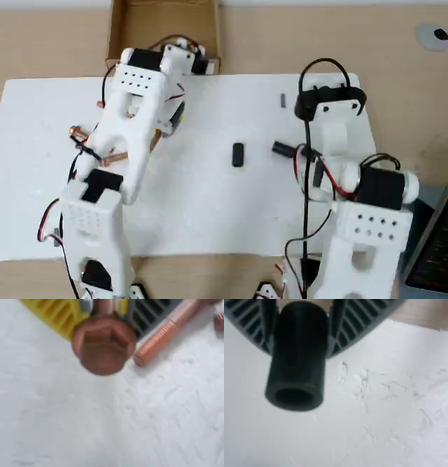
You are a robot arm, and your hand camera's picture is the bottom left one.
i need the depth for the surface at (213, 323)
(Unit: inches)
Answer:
approx. 6.2 in
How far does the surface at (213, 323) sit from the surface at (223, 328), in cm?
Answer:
approx. 1.0 cm
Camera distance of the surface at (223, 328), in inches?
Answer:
approx. 6.2 in
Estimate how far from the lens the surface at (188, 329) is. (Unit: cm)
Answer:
approx. 16.2 cm
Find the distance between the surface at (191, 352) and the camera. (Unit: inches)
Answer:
approx. 6.7 in
